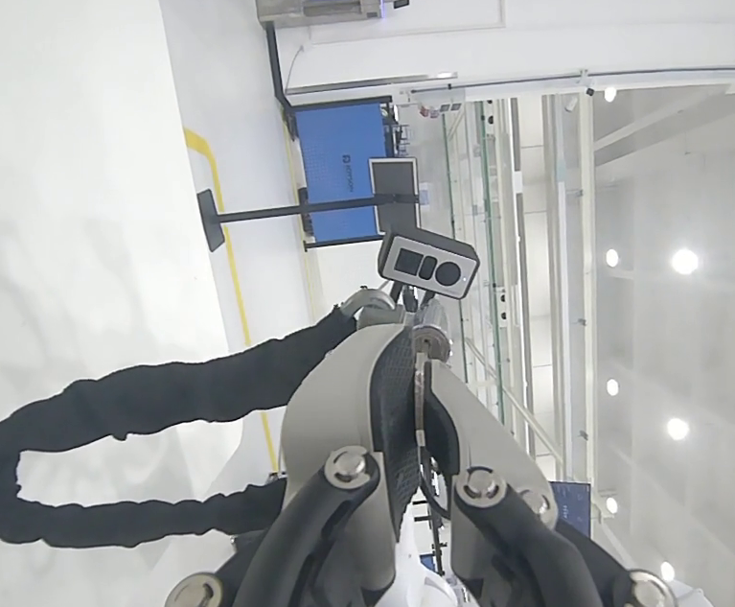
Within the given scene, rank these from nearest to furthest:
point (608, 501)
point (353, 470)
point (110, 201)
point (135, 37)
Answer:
point (353, 470) < point (110, 201) < point (135, 37) < point (608, 501)

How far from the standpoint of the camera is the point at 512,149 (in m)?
5.22

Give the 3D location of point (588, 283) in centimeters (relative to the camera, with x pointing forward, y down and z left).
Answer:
(487.8, -23.5, -243.5)

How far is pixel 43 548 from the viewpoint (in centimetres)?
28.9

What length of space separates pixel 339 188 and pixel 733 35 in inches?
132.26

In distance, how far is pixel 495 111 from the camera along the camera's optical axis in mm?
5193

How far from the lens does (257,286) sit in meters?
3.35

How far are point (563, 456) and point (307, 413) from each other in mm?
5947

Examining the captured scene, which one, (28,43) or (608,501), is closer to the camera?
(28,43)

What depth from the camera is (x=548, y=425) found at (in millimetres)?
5613

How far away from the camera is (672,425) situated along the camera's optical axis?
13.366 feet

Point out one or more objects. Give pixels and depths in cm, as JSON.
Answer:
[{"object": "thin metal key", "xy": [423, 402], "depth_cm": 11.7}]

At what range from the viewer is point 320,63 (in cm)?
412.9

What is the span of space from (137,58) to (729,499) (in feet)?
16.14

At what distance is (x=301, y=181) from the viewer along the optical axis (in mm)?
4478

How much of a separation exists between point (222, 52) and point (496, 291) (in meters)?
3.75

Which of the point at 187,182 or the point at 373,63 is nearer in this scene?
the point at 187,182

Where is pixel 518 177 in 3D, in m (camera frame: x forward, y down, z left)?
(5.302, -1.448, -1.745)
